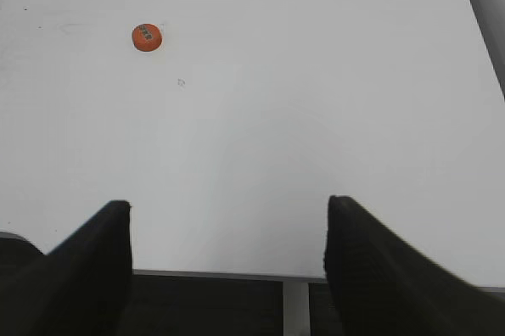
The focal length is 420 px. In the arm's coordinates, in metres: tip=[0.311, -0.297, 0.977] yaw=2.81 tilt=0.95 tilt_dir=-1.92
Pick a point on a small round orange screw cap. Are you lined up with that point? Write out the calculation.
Small round orange screw cap: at (145, 36)
Spot straight below the gripper: (218, 325)
Gap right in the image ≈ -0.074 m
Gap up in the image ≈ 0.272 m
Image right, in the arm's axes = (cos(yaw), sin(yaw)) = (cos(2.81), sin(2.81)) = (-0.946, 0.326)
Image up, in the arm's axes = (-sin(yaw), cos(yaw)) = (-0.326, -0.946)
Move = gap right * image right + gap up * image up = -0.074 * (-0.946, 0.326) + 0.272 * (-0.326, -0.946) = (-0.019, -0.281) m
New position = tip + move = (0.311, -0.297) + (-0.019, -0.281) = (0.292, -0.578) m
Distance to move = sqrt((-0.019)^2 + (-0.281)^2) = 0.282 m
Lined up (within 0.02 m)? 0.282 >= 0.02, so no
